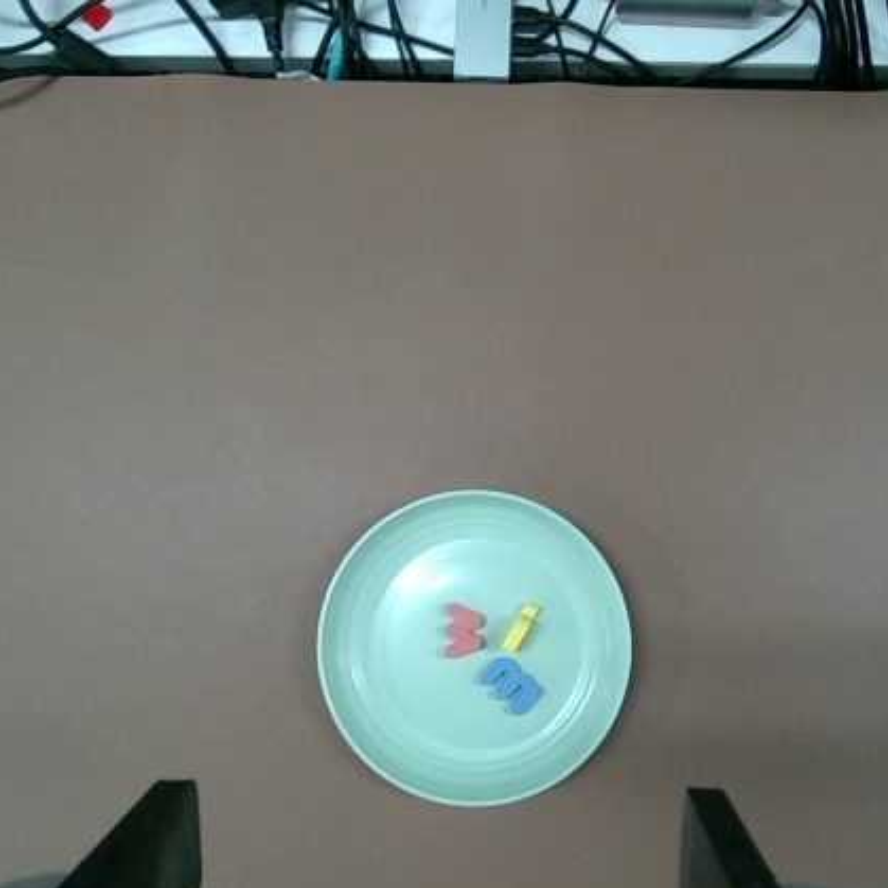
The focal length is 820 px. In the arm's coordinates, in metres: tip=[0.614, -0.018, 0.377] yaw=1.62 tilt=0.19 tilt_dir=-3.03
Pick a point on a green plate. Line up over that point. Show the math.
Green plate: at (393, 702)
Going straight down, the gripper lands at: (488, 670)
Error right in the image ≈ -0.062 m
Error up in the image ≈ -0.020 m
Image right, in the arm's axes = (cos(yaw), sin(yaw)) = (cos(1.62), sin(1.62)) = (-0.049, 0.999)
Image up, in the arm's axes = (-sin(yaw), cos(yaw)) = (-0.999, -0.049)
Move = error right * image right + error up * image up = -0.062 * (-0.049, 0.999) + (-0.020) * (-0.999, -0.049) = (0.023, -0.061) m
Goal = tip + move = (0.614, -0.018) + (0.023, -0.061) = (0.637, -0.079) m
Distance to move = sqrt(0.023^2 + (-0.061)^2) = 0.065 m
Already lined up (within 0.02 m)? 0.065 >= 0.02, so no
